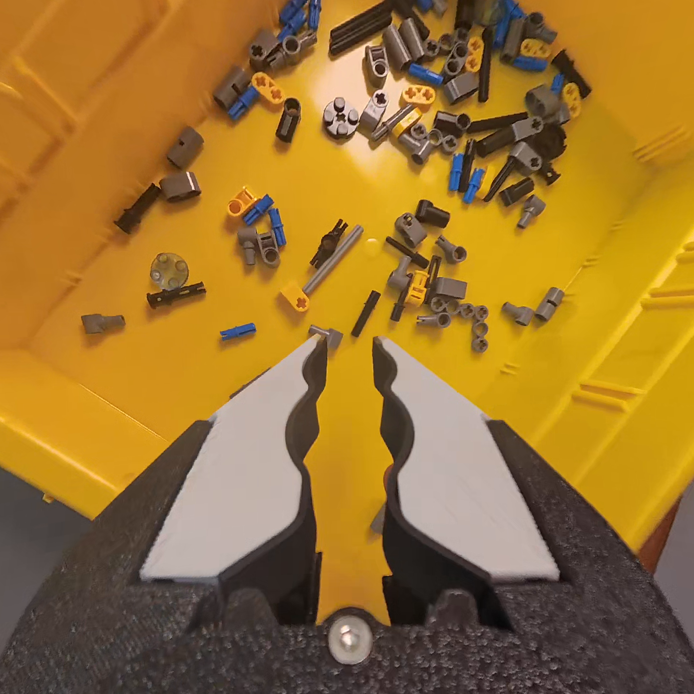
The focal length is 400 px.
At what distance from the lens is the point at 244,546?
0.065 meters

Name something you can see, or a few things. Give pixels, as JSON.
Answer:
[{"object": "small grey angled connector", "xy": [328, 335]}]

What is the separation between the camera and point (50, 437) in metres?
0.142

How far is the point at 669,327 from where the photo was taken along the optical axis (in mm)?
146

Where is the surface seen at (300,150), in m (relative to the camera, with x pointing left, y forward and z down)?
(0.021, 0.191, -0.088)

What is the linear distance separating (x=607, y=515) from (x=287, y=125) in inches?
7.56

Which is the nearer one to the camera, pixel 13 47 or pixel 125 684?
pixel 125 684

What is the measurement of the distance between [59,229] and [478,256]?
7.01 inches

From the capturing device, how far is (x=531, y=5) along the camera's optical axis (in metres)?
0.196

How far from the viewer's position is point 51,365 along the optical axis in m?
0.179

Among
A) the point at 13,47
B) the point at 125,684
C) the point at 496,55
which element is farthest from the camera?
the point at 496,55

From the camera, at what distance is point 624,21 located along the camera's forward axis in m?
0.178

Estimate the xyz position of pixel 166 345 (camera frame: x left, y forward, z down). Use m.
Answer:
(0.082, 0.186, 0.001)

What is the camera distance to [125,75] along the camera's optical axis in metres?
0.138

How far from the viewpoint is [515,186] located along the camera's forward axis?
197 millimetres

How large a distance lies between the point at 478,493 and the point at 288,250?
147 mm

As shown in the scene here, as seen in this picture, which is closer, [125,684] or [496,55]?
[125,684]

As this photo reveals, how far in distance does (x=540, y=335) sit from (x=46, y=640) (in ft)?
0.691
